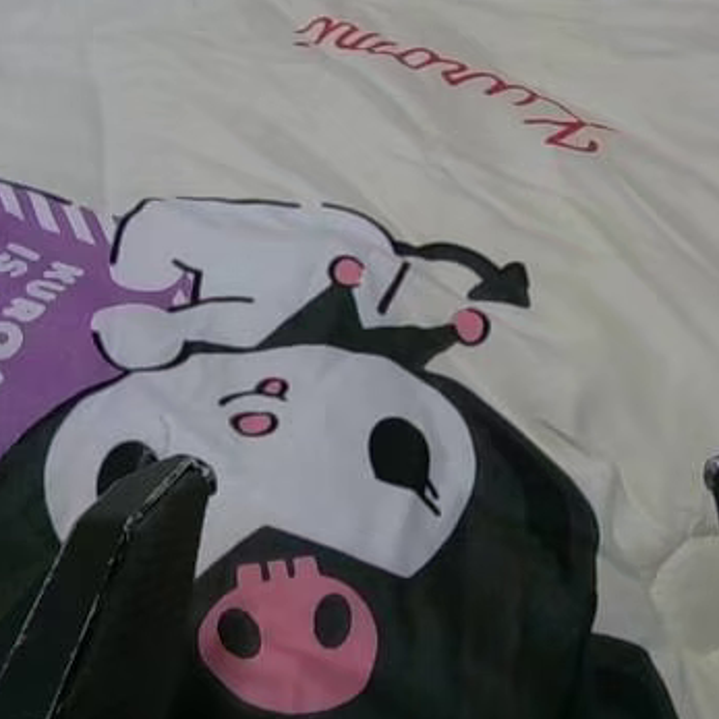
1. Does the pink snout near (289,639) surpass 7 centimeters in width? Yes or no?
no
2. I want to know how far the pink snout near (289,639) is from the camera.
18.1 centimeters
